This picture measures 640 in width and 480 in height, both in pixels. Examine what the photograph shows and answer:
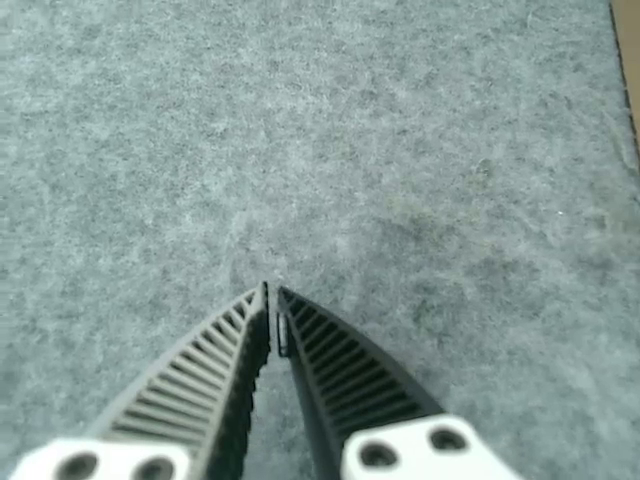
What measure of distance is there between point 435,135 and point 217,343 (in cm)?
13.4

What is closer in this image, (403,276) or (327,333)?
(327,333)

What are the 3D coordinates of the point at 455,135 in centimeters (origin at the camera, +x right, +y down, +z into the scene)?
(6.3, -4.5, 19.6)

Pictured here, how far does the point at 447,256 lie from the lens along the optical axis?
178mm

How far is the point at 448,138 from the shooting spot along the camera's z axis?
7.69 inches

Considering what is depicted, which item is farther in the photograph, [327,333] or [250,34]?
[250,34]

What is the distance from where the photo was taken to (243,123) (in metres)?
0.19

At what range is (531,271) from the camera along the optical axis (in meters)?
0.18

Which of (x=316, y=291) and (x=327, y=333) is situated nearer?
(x=327, y=333)

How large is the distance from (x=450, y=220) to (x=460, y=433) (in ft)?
0.39

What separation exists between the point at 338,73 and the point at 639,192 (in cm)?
14.1

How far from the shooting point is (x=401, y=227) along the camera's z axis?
18.1 centimetres

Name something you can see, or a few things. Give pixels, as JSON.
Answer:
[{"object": "box", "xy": [631, 59]}]

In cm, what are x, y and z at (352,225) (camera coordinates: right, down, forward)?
(1.7, -0.5, 17.9)

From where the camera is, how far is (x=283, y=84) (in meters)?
0.20

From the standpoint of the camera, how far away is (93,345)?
0.534 feet

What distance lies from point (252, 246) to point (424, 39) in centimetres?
12.7

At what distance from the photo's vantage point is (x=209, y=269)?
6.77 inches
